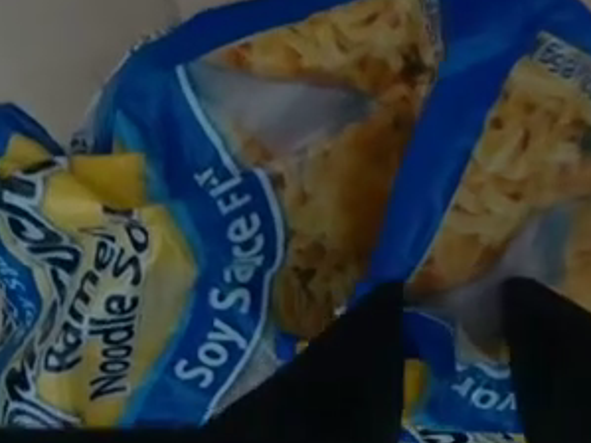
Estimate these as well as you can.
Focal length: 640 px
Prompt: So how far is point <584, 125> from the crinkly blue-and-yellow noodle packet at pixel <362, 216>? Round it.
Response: around 2 inches

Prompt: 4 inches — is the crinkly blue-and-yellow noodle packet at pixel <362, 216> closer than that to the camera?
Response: nope

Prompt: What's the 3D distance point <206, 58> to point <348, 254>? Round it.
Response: around 2 inches

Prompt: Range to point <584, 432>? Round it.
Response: around 3 inches

